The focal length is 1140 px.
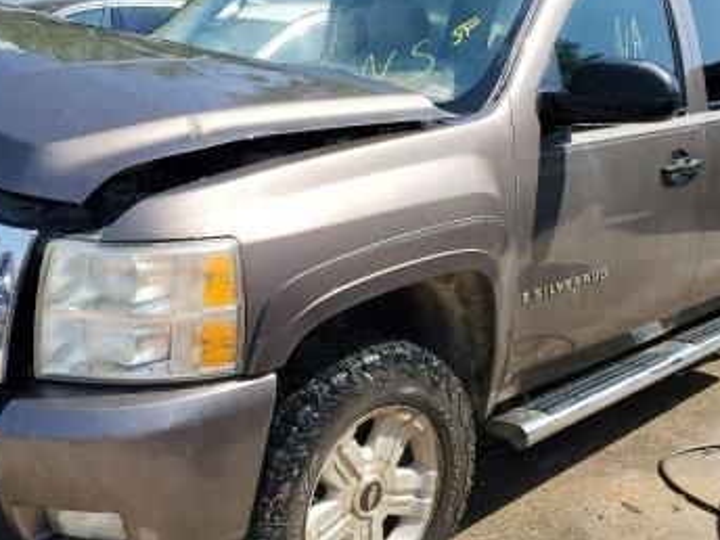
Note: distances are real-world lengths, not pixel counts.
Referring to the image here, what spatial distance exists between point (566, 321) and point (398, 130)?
40.6 inches

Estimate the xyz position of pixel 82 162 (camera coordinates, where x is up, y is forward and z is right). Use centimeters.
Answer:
(23, 243, -59)

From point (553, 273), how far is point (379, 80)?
0.82 meters

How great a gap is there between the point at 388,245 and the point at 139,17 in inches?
246

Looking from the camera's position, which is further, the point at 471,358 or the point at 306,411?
the point at 471,358

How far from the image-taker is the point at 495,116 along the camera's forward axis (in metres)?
3.34

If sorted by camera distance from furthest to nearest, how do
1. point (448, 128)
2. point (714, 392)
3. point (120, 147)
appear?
1. point (714, 392)
2. point (448, 128)
3. point (120, 147)

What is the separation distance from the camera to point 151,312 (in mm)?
2489

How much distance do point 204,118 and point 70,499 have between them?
906mm

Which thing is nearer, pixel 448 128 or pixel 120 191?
pixel 120 191

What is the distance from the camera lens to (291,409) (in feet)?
9.18

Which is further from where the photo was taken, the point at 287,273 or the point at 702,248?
the point at 702,248

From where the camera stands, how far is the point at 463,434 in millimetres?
3283

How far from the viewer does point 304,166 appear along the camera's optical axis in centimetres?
277

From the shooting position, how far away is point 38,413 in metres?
2.47

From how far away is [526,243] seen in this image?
3.45 metres

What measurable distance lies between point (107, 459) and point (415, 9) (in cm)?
201

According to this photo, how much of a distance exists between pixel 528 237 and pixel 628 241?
2.09 ft

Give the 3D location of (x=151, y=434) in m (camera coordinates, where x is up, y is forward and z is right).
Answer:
(-0.36, 2.47, -0.45)

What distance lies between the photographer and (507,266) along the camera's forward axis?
334 cm

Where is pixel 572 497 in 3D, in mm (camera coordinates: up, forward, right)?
(-845, 4192, 791)

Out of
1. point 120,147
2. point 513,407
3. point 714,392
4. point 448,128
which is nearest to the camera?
point 120,147

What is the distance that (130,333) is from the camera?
2494 millimetres
